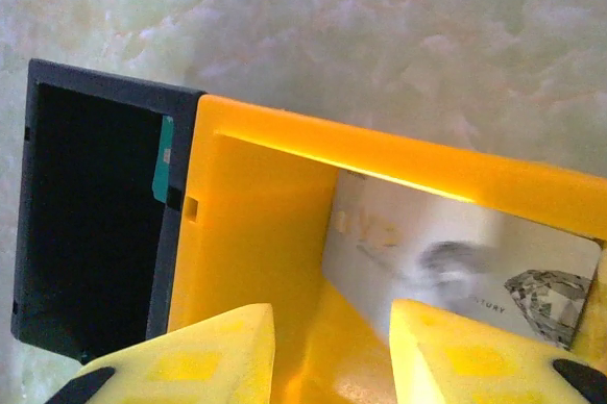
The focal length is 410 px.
(1) Which way, and how far, should the hand shift sideways to be centered on the pale card seen at x=479, y=266? Answer in a sentence.
Solution: The left/right gap between the gripper fingers and the pale card seen at x=479, y=266 measures 0.052 m right.
(2) Find the depth of the pale card seen at x=479, y=266. Answer in a sentence.
Solution: From the lens, the pale card seen at x=479, y=266 is about 0.140 m away.
